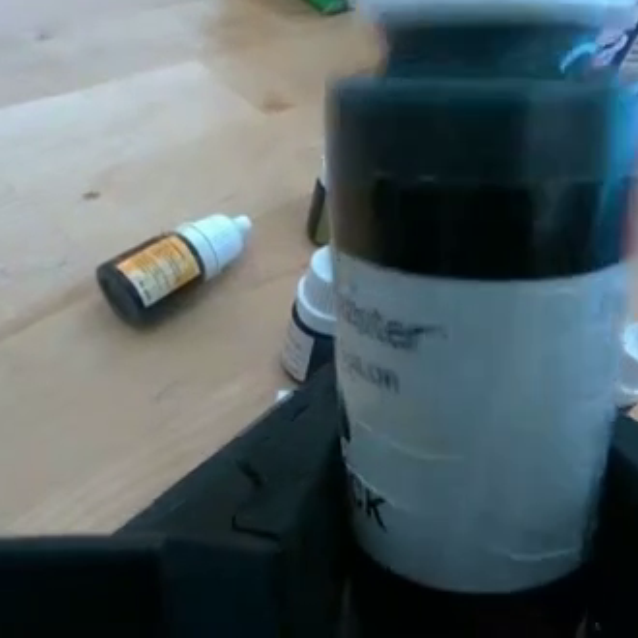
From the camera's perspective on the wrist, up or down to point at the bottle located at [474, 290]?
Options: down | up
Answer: up
